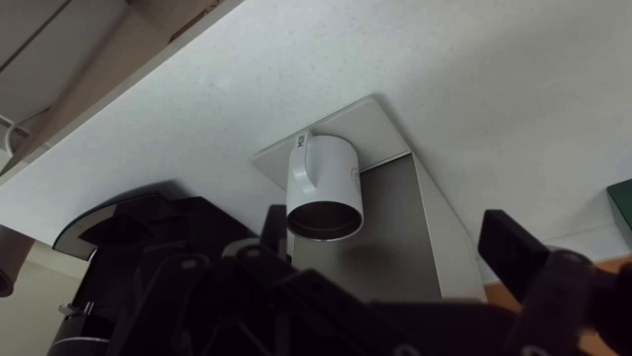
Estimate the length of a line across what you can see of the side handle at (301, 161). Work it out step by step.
True size ≈ 6.2 cm
Opposite edges: (299, 135), (304, 192)
Size in pixels = √((304 − 299)² + (192 − 135)²) = 57 px
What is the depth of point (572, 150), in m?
0.47
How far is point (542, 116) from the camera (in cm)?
42.6
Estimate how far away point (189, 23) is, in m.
0.47
